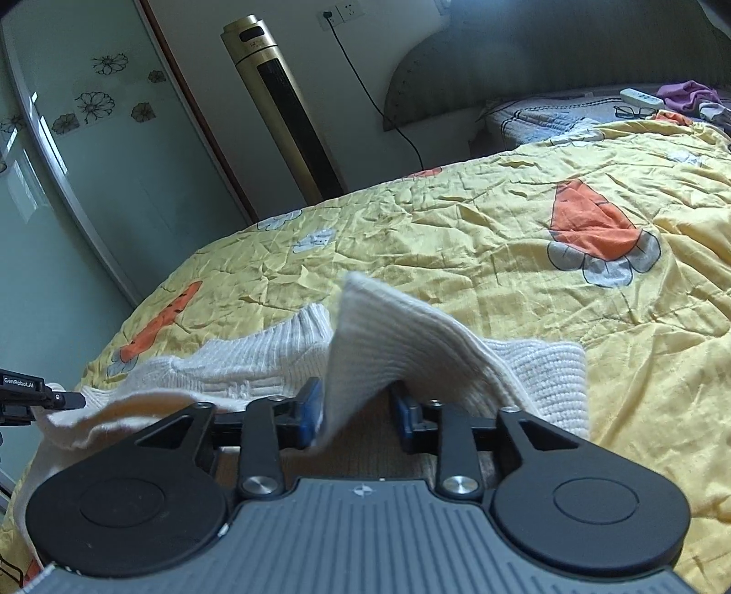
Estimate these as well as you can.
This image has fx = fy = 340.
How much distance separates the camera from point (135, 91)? Close to 916 millimeters.
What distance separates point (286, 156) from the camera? 897 millimeters or so.
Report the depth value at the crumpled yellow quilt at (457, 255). It's about 307 millimeters away.
